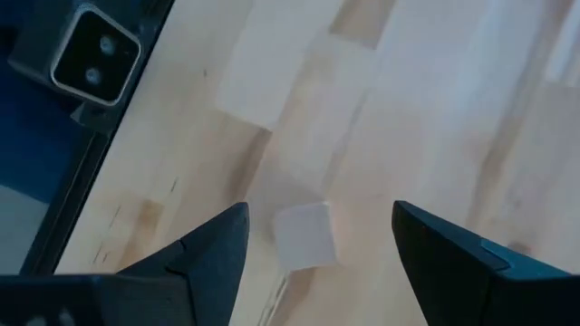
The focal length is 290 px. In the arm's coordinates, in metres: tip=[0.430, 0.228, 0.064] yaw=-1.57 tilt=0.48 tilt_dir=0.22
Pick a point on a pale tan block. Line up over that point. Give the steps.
Pale tan block: pixel (304, 236)
Spot straight below the gripper: (324, 207)
Offset right in the image ≈ -0.012 m
Offset up in the image ≈ -0.018 m
Image right, in the arm's axes = (cos(yaw), sin(yaw)) = (cos(-1.57), sin(-1.57)) = (0.001, -1.000)
Image up, in the arm's axes = (-sin(yaw), cos(yaw)) = (1.000, 0.001)
Move = offset right · image right + offset up · image up = -0.012 · (0.001, -1.000) + (-0.018) · (1.000, 0.001) = (-0.018, 0.012) m
Target = tip + move = (0.430, 0.228) + (-0.018, 0.012) = (0.412, 0.240) m
Length of the move = √((-0.018)² + 0.012²) = 0.022 m
Lined up to begin with (within 0.02 m)? 0.022 ≥ 0.02, so no
